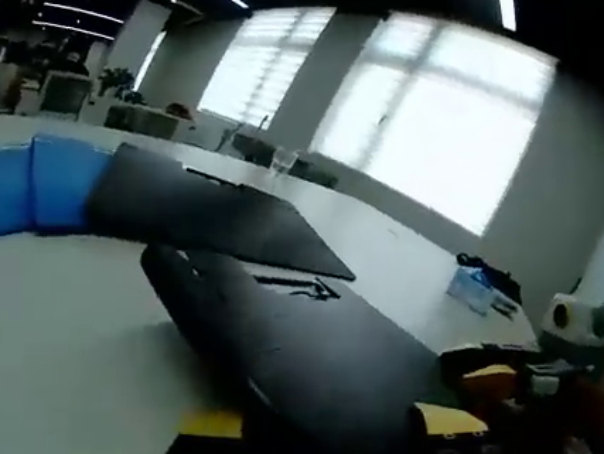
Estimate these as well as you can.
Tell me how far into the scene the spot at pixel (492, 293) sits, measured from the camera.
[A] 529mm [B] 287mm [C] 978mm [D] 1806mm
[A] 529mm
How far off is the spot at pixel (326, 225) from whoever took this picture?
[A] 160mm [B] 320mm [C] 641mm [D] 80mm
[C] 641mm
what depth is the spot at pixel (94, 166) at
[A] 295mm [B] 188mm
[A] 295mm
Depth-wise, the spot at pixel (118, 412) or the spot at pixel (92, 307): which comes first?
[A] the spot at pixel (92, 307) [B] the spot at pixel (118, 412)
[B] the spot at pixel (118, 412)
Need depth of the spot at pixel (572, 334) from the camera.
[A] 188mm [B] 369mm
[A] 188mm
